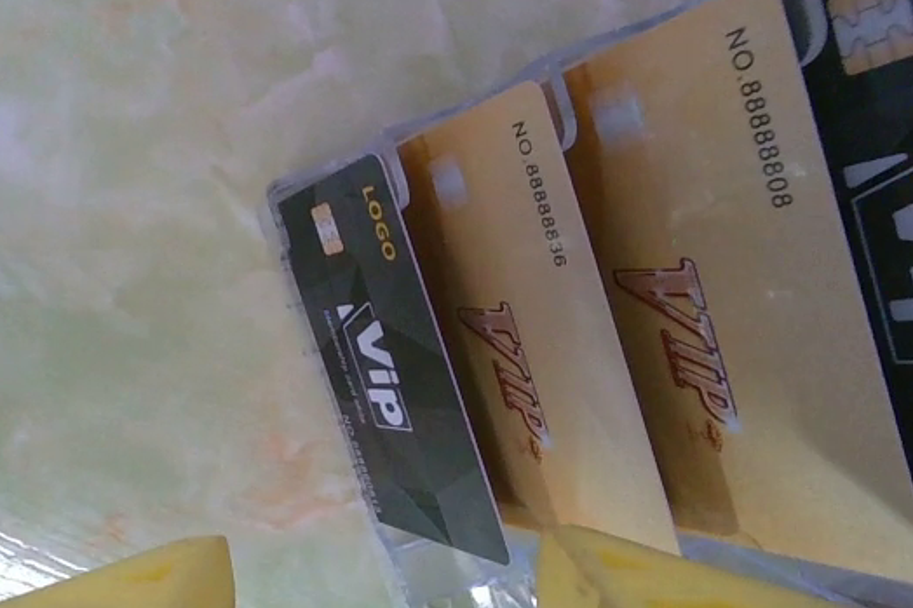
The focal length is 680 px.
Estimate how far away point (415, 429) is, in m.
0.146
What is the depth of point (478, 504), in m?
0.137
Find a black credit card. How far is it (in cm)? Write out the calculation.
Location: (352, 263)
Edges: (323, 176), (445, 545)
Span in the image = sqrt((445 - 323)^2 + (545 - 176)^2) = 389 px
Actual span ≈ 8.7 cm
Depth = focal length * actual span / span in the image = 680 * 8.7 / 389 = 15.2 cm
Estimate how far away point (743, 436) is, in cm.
10.6
